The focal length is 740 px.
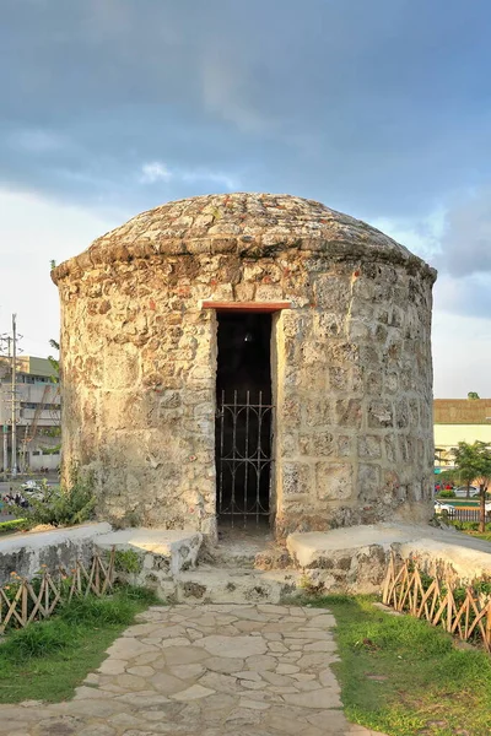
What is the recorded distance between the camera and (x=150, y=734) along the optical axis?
3.36 m

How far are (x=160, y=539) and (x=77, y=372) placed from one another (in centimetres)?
209

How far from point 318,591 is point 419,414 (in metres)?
2.41

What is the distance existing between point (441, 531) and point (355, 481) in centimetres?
112

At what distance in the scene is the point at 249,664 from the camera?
4426 millimetres

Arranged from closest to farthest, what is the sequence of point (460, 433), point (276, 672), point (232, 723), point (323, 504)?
1. point (232, 723)
2. point (276, 672)
3. point (323, 504)
4. point (460, 433)

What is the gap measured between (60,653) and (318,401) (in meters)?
3.26

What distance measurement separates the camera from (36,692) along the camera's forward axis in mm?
3801

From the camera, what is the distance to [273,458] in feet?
23.3

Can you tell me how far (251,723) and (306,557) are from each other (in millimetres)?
2572

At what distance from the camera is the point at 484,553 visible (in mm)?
5488

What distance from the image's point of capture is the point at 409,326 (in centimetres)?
746

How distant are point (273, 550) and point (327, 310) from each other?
2225 millimetres

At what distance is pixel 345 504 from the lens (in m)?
6.80

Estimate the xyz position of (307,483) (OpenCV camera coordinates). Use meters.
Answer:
(0.56, 1.05, 6.72)

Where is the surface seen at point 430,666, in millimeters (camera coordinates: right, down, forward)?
(1062, 1718, 4273)

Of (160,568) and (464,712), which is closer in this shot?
(464,712)

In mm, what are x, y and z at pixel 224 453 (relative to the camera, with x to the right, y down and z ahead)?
(-298, 1183, 10305)

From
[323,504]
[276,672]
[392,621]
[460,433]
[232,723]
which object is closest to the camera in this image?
[232,723]

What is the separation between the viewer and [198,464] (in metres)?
6.72

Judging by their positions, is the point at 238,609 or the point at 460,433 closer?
the point at 238,609

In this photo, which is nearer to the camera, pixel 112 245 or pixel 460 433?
pixel 112 245

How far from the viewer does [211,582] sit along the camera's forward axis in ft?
19.5
